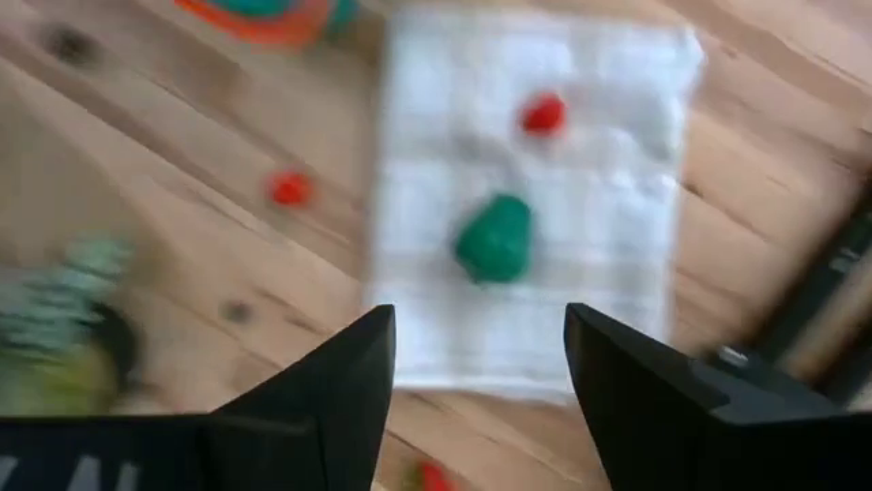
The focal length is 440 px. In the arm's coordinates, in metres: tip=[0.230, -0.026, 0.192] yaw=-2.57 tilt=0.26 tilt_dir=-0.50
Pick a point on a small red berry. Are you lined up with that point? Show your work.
Small red berry: pixel (542, 120)
Spot straight below the gripper: (495, 243)
Error right in the picture ≈ 0.027 m
Error up in the picture ≈ 0.074 m
Picture right, in the arm's axes = (cos(yaw), sin(yaw)) = (cos(-2.57), sin(-2.57)) = (-0.841, -0.541)
Picture up, in the arm's axes = (-sin(yaw), cos(yaw)) = (0.541, -0.841)
Move = error right * picture right + error up * picture up = 0.027 * (-0.841, -0.541) + 0.074 * (0.541, -0.841) = (0.017, -0.077) m
Goal = tip + move = (0.230, -0.026) + (0.017, -0.077) = (0.247, -0.103) m
Length of the move = sqrt(0.017^2 + (-0.077)^2) = 0.079 m
Lined up (within 0.02 m)? 0.079 >= 0.02, so no
